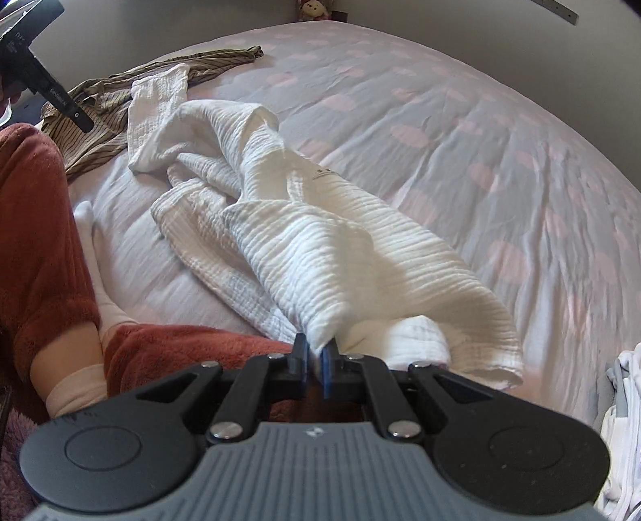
Estimate how far from the lens pixel (109,210) is.
32.6 centimetres.
Depth estimate for pixel (478,45), please.
129.0 centimetres.
the depth at pixel (175,168)?
30.1 centimetres.
how far is it pixel (175,168) to pixel (145,82)
34.3 centimetres.
Depth of pixel (122,174) from the viewer?
35.7 centimetres.
Give me the range from the camera to pixel (552,279).
31.8 centimetres.
Work out whether pixel (145,82) or pixel (451,40) is the more distant one.
Pixel (451,40).
Measure pixel (451,40) to pixel (478,45), straight line.
18.3 centimetres.
